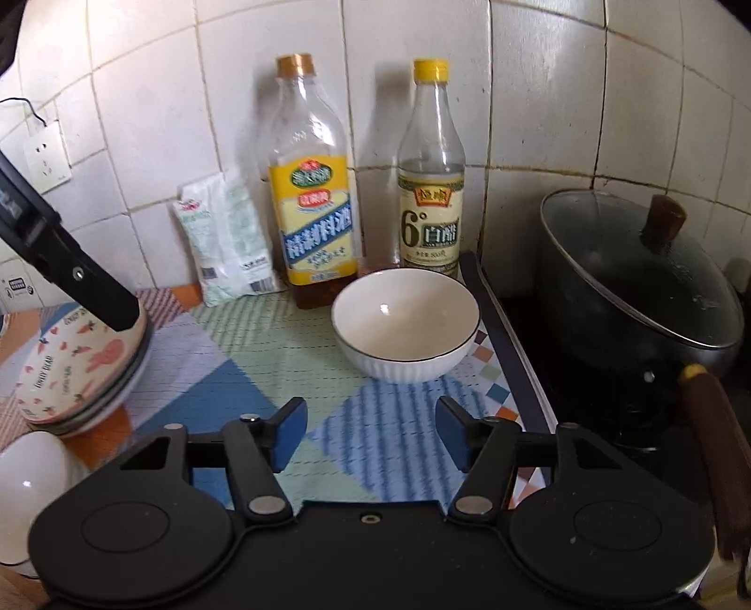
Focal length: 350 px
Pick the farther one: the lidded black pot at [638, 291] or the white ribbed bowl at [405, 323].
the white ribbed bowl
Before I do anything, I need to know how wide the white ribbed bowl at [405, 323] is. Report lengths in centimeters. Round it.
11 centimeters
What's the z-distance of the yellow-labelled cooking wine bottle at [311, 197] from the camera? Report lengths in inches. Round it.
12 inches
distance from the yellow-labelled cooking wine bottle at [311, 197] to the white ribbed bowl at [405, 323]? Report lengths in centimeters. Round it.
14 centimeters
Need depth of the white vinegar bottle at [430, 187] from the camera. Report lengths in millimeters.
290 millimeters
